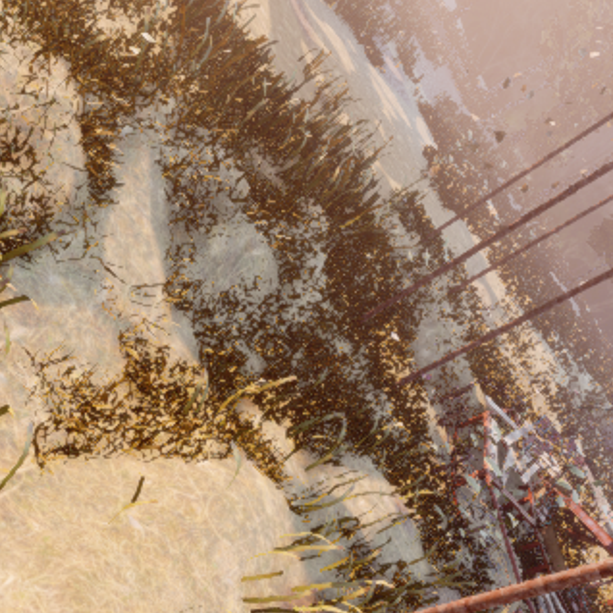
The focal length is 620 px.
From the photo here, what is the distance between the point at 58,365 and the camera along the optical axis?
7739 millimetres

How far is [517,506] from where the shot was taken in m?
17.2

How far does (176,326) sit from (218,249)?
1804 millimetres

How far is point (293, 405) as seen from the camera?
12.1m

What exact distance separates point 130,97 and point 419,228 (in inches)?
580

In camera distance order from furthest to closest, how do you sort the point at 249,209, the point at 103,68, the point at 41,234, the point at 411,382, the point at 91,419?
the point at 411,382, the point at 249,209, the point at 103,68, the point at 41,234, the point at 91,419

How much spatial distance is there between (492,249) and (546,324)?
511cm

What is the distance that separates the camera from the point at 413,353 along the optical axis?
19.0m

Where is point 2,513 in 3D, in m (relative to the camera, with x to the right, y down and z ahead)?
(-3.16, 2.13, 5.80)

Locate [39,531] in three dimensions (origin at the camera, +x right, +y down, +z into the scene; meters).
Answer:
(-2.84, 2.37, 5.94)

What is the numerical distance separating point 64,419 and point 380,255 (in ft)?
39.5

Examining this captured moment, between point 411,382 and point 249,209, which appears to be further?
point 411,382

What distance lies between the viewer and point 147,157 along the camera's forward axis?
422 inches

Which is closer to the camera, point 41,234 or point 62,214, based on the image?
point 41,234

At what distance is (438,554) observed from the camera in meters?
13.9

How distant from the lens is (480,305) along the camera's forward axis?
29237mm

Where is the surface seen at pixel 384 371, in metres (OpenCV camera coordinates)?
(2.07, 1.87, 17.40)

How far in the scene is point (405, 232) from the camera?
22.6m

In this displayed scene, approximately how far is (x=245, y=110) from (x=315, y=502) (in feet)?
31.3

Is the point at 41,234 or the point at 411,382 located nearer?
the point at 41,234

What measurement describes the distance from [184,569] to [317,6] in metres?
27.9

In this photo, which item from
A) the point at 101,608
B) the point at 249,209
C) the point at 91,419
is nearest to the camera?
the point at 101,608

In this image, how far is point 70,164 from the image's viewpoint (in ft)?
27.5
